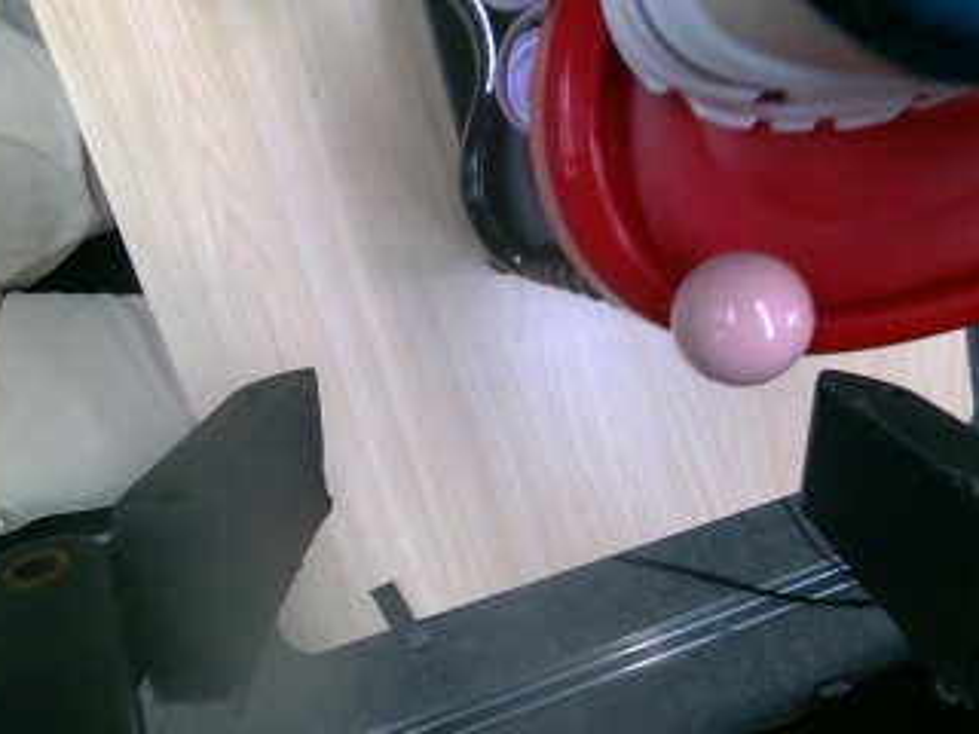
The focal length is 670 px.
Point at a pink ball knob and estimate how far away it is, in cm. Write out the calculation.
Location: (741, 316)
Endpoints: (694, 367), (791, 269)
Apparent span = sqrt((791 - 694)^2 + (367 - 269)^2) = 138 px
True span: about 3.0 cm
Distance = focal length * true span / apparent span = 670 * 3.0 / 138 = 14.6 cm
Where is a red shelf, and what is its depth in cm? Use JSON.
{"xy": [928, 197], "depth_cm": 16.1}
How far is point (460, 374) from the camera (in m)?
0.49
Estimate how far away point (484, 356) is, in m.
0.49
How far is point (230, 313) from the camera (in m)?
0.46
